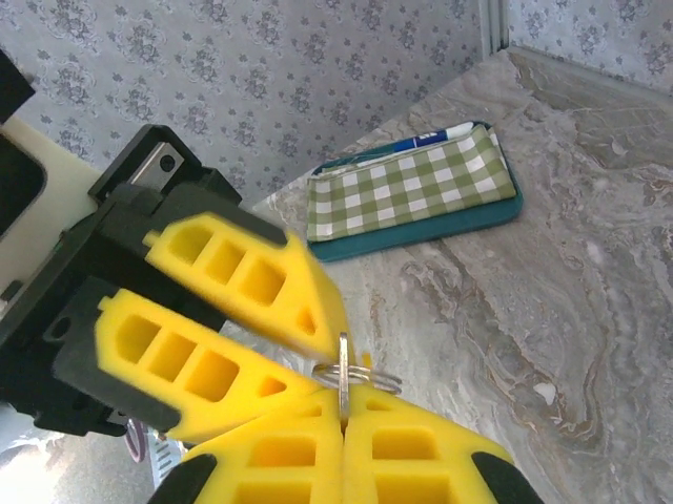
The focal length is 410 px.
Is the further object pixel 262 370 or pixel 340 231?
pixel 340 231

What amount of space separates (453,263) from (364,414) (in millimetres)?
474

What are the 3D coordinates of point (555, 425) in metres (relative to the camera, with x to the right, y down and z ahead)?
(0.203, 0.162, 0.380)

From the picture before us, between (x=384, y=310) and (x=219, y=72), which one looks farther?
(x=219, y=72)

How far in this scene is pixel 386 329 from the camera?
0.502 meters

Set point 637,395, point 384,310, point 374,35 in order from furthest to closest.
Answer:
point 374,35
point 384,310
point 637,395

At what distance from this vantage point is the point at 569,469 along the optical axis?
35.6 centimetres

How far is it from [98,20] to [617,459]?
0.764m

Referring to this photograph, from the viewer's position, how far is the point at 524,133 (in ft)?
2.059

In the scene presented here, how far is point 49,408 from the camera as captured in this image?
0.401 feet

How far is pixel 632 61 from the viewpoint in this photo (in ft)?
2.017

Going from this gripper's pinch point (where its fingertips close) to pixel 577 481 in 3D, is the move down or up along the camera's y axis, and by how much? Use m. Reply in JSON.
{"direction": "down", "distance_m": 0.162}

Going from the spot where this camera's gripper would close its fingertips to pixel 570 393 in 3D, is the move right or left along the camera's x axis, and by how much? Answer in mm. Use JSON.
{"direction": "right", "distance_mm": 223}

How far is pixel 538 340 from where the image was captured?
1.415ft

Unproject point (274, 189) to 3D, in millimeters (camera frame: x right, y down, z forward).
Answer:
(-125, -126, 820)

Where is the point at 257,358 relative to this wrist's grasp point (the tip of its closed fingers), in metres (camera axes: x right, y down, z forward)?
(-0.021, -0.010, 0.006)

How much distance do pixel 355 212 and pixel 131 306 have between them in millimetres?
537

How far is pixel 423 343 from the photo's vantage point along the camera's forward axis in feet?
1.553

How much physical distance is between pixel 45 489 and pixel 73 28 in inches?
23.68

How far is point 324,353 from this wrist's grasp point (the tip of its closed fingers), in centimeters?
1.3

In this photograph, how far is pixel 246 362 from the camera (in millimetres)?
100

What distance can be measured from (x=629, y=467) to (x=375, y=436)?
0.394 meters

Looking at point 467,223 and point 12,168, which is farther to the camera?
point 467,223

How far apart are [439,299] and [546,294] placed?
11.9 cm

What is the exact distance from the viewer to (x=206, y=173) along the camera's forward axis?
0.162 meters

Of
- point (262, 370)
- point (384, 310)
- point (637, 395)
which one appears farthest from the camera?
point (384, 310)

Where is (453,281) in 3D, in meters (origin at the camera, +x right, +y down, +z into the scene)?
(0.144, 0.037, 0.510)
